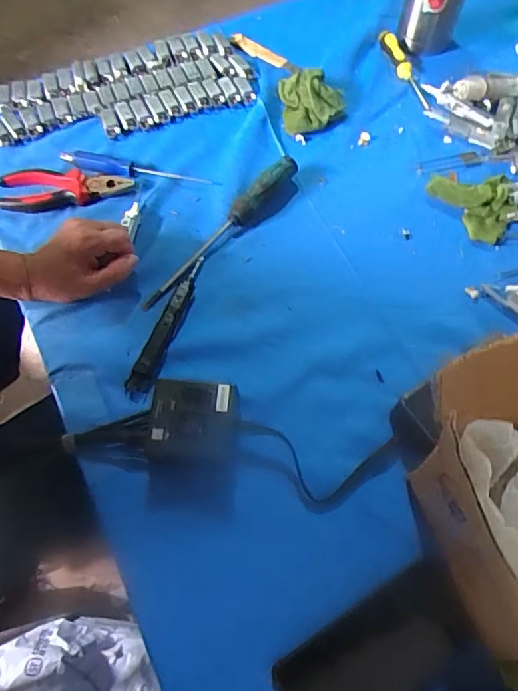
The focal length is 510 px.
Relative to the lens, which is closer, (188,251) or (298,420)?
(298,420)

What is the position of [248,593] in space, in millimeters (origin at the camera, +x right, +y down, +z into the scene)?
(-9, 222, 460)

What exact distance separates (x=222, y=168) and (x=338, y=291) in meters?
0.221

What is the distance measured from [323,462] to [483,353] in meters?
0.191

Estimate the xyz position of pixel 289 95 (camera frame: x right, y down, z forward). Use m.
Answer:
(0.040, -0.329, 0.675)

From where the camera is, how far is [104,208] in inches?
23.97

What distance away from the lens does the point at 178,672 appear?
17.28 inches

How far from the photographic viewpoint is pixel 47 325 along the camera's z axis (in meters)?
0.540

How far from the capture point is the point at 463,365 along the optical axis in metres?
0.368

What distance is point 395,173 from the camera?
2.107ft

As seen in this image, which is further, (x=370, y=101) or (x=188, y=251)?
(x=370, y=101)

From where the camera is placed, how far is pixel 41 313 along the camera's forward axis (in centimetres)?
54.5

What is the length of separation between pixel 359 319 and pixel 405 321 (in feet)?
0.160

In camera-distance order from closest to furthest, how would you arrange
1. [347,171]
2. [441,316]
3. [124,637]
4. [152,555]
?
1. [152,555]
2. [441,316]
3. [347,171]
4. [124,637]

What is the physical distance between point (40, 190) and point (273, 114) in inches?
12.19

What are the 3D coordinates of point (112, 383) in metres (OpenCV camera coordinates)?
(-0.146, 0.038, 0.515)

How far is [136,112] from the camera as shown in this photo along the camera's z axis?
2.168ft

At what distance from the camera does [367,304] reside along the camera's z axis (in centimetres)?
56.1

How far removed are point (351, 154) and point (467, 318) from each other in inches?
10.26

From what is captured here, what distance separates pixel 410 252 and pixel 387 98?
241 millimetres

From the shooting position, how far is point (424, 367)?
0.529 m

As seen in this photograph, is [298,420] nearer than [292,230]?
Yes

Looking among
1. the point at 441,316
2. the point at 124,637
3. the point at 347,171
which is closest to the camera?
the point at 441,316
